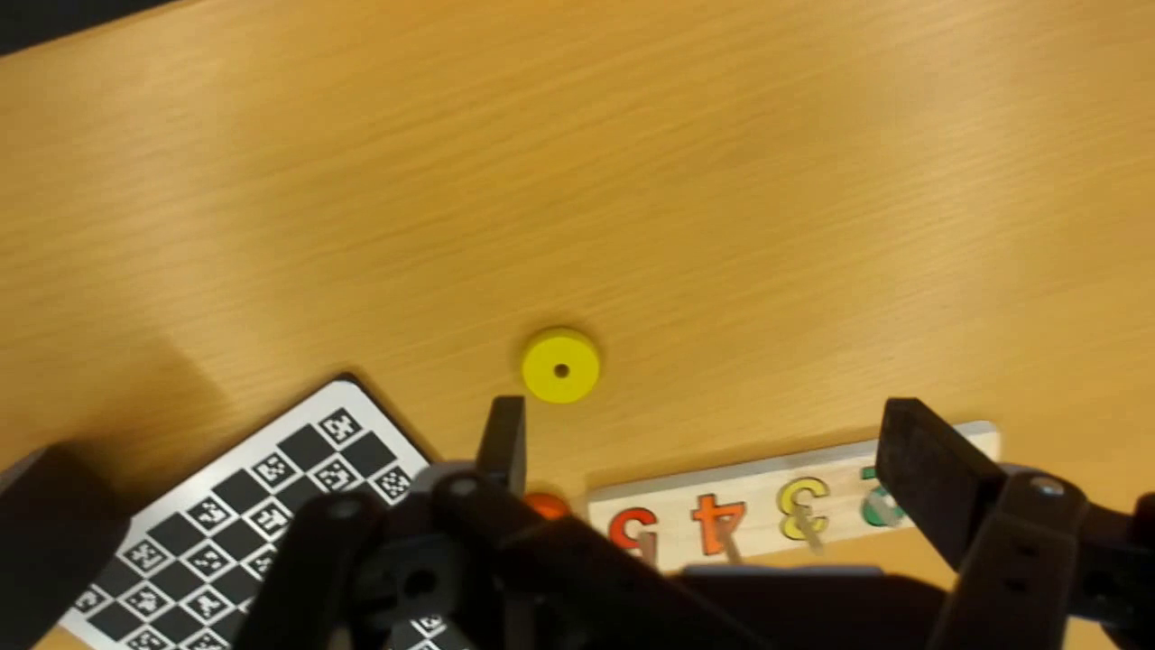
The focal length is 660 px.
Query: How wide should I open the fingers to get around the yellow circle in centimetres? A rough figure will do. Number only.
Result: 4
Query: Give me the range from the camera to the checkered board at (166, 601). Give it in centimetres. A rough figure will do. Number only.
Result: 34
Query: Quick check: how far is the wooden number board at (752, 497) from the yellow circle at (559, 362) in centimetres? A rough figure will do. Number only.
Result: 13
